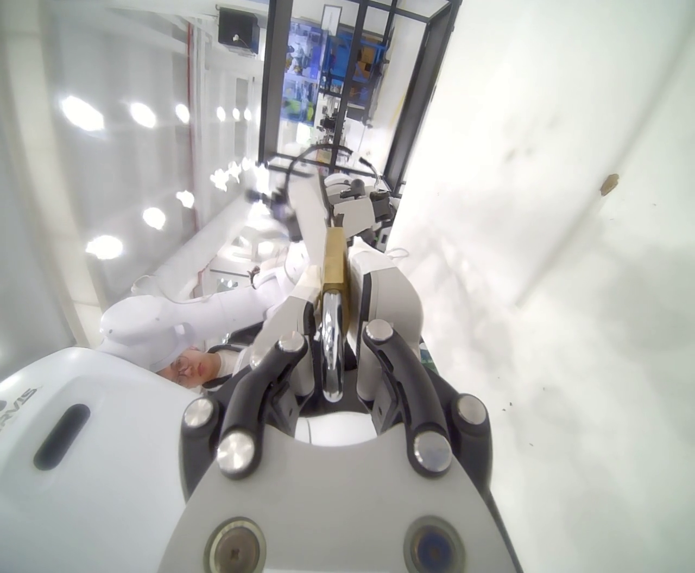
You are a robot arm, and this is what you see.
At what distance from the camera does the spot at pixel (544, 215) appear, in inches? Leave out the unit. 8.1
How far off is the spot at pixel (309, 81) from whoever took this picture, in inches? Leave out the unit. 145.2
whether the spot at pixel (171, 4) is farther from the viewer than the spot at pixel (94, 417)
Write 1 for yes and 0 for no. 1
